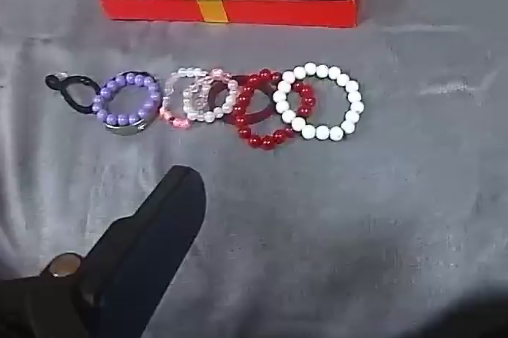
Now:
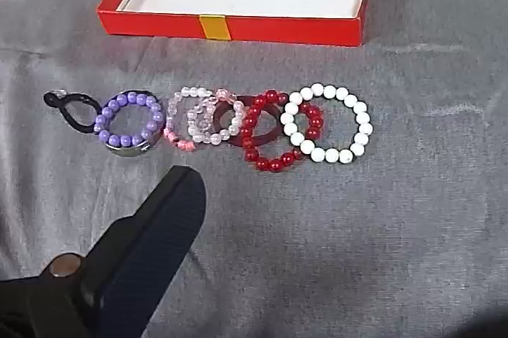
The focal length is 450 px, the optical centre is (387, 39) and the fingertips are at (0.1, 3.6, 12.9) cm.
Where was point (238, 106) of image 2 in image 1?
[232, 85]
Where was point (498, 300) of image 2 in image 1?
[488, 279]
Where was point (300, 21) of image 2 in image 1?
[296, 2]
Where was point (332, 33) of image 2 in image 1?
[326, 14]
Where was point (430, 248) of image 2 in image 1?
[421, 226]
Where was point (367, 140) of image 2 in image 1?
[358, 118]
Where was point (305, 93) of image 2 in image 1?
[298, 72]
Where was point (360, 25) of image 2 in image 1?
[355, 6]
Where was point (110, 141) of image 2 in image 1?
[107, 121]
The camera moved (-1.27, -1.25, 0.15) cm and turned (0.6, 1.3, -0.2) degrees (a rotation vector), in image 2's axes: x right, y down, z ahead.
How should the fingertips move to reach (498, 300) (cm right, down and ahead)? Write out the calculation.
In image 1: (488, 279)
Lens distortion: too large to triangulate
Depth by eye ≈ 24.5 cm
Right of the camera ≈ 7.0 cm
Down from the camera ≈ 16.6 cm
From the fingertips = (right, down, depth) - fingertips = (7.0, 16.6, 24.5) - (0.1, 3.6, 12.9) = (6.9, 13.0, 11.6) cm
If I closed now, would that point be between the fingertips? no
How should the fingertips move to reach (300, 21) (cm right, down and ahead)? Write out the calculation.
In image 1: (296, 2)
Lens distortion: small
With the camera's turn undone = (296, 2) rotated by (-0.6, -1.3, 0.2) degrees = (286, 6)
Disparity in y = 6 - 21 = -15 px
Pixels from centre = 6 - 39 = -33 px
Depth = (focal length × move down - pixels from centre × move ahead) / disparity = (450 × (-1.25) - (-33) × 0.15) / (-15) = (-562.5 - (-4.95)) / (-15) = -557.55 / (-15) = 37.2 cm
Right of the camera = (x - centre x) × depth / focal length = (300 - 387) × 37.2 / 450 = -7.2 cm
Down from the camera = (y - centre y) × depth / focal length = (21 - 39) × 37.2 / 450 = -1.5 cm
From the fingertips = (right, down, depth) - fingertips = (-7.2, -1.5, 37.2) - (0.1, 3.6, 12.9) = (-7.3, -5.1, 24.3) cm
If I closed now, would that point be between the fingertips? no
